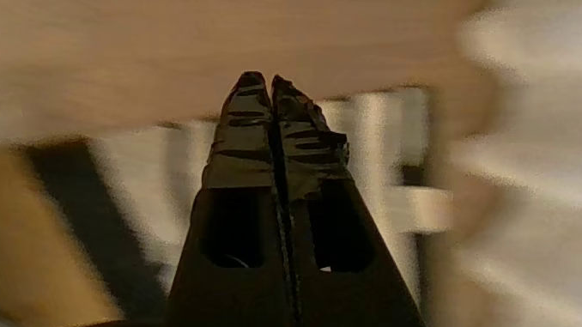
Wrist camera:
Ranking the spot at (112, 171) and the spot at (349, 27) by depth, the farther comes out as the spot at (349, 27).
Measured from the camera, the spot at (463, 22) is 0.939m away.
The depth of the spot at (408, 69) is 0.904m.
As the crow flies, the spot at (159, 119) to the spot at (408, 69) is 0.413m.
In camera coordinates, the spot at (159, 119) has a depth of 0.723m.
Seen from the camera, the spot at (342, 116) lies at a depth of 0.858m.
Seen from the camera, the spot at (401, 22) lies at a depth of 0.880m.
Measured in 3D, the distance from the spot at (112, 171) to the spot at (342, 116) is 0.355m.
